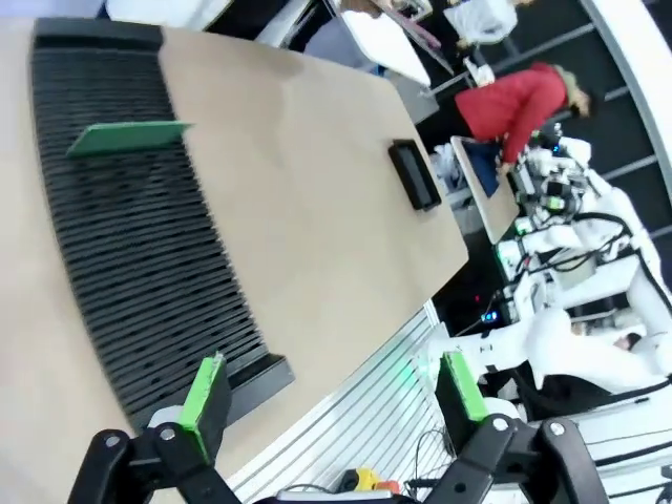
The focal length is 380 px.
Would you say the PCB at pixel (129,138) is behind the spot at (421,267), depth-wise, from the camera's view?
no
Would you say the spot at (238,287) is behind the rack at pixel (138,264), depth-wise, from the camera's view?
yes
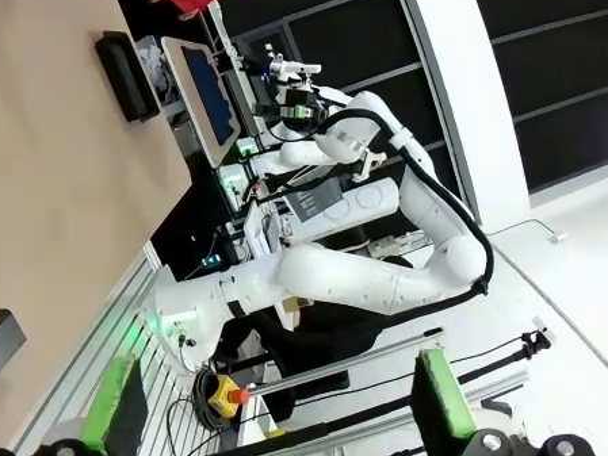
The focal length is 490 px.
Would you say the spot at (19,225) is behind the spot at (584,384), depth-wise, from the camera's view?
no
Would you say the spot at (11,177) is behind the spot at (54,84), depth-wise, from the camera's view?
no
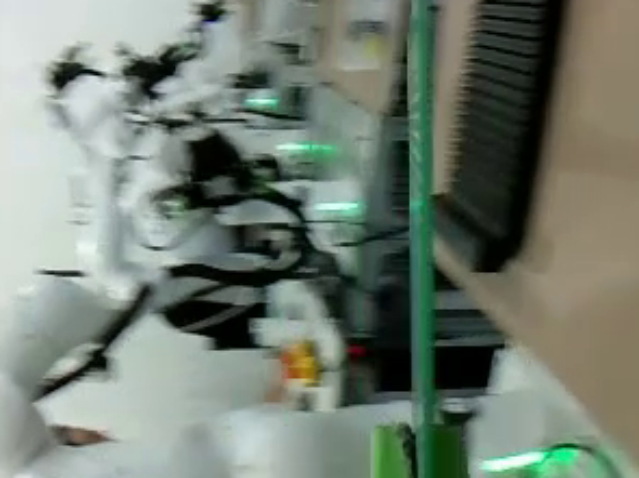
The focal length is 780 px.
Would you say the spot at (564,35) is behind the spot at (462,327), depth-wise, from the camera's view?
no
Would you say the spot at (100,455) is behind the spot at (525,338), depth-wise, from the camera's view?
yes
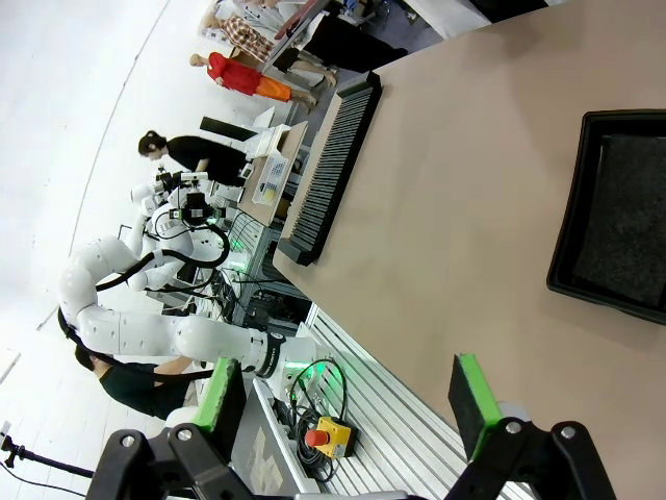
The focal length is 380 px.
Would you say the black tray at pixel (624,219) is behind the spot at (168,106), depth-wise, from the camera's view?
no
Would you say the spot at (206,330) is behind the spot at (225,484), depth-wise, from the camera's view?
yes
